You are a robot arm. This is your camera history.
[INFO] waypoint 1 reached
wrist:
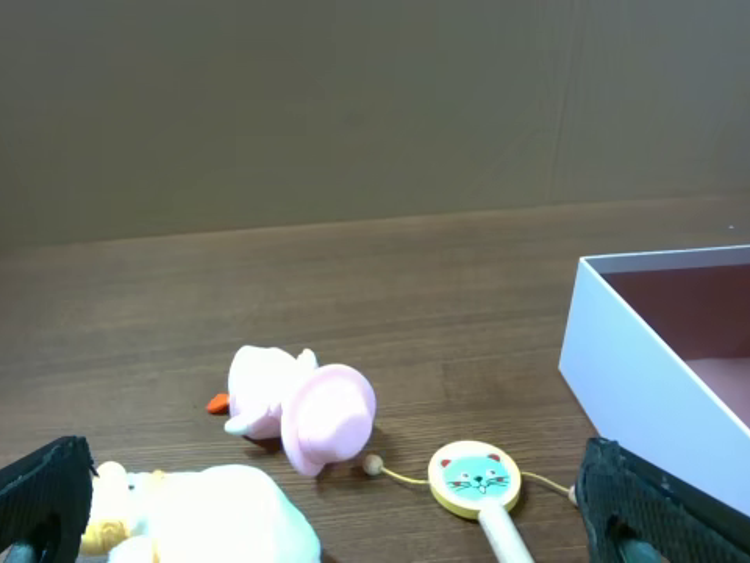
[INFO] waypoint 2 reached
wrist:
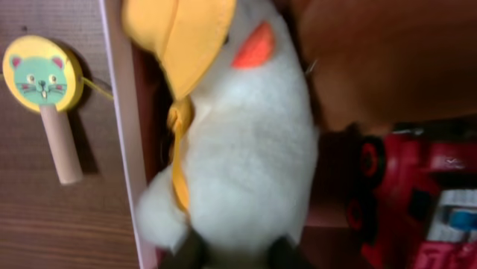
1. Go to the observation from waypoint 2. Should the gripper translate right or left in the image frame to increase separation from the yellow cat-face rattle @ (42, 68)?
Right.
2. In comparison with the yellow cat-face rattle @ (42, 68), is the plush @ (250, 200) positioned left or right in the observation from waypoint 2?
Right.
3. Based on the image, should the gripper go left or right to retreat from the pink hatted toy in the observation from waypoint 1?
Right.
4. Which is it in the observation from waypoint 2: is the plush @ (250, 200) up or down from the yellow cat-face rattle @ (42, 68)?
Down.
